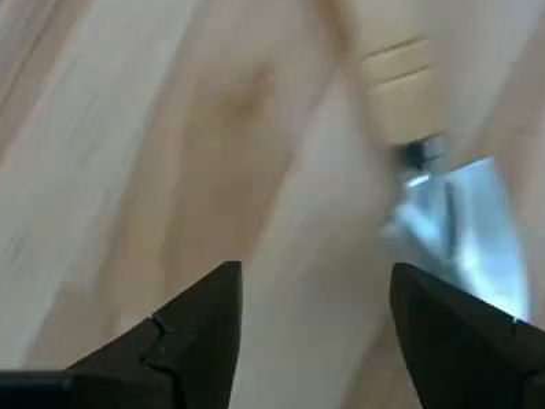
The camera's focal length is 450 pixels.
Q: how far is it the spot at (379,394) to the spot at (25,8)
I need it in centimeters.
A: Roughly 17.2 centimeters.
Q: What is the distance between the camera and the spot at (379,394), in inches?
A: Estimated at 6.2 inches.
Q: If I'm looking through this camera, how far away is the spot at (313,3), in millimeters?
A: About 146 millimeters.
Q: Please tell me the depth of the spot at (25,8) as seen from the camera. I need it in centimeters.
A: Estimated at 13.6 centimeters.
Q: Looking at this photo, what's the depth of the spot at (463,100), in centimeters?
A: It's roughly 15.2 centimeters from the lens.
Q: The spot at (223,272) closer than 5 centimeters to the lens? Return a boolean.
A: False
